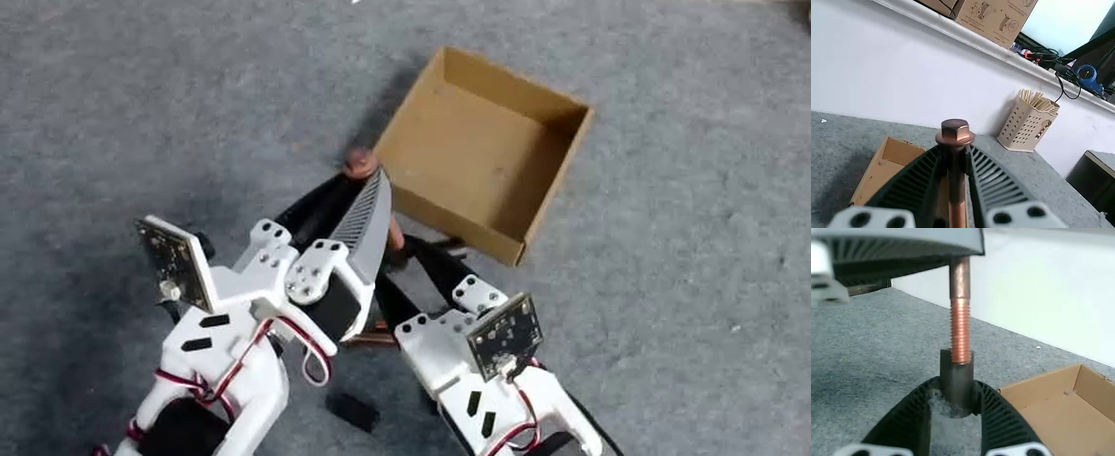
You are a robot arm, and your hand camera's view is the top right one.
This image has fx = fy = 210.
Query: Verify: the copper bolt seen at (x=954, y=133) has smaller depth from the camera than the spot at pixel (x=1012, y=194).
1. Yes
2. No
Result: 2. No
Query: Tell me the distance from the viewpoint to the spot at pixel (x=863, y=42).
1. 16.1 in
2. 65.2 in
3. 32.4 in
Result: 1. 16.1 in
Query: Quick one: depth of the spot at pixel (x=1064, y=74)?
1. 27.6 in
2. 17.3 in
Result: 1. 27.6 in
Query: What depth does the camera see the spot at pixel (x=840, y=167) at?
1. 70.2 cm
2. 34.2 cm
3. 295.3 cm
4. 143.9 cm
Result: 2. 34.2 cm
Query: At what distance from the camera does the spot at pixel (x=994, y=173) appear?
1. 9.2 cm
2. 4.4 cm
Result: 1. 9.2 cm
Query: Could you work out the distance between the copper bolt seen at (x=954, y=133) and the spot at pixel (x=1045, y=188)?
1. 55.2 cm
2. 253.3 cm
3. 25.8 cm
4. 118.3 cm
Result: 1. 55.2 cm
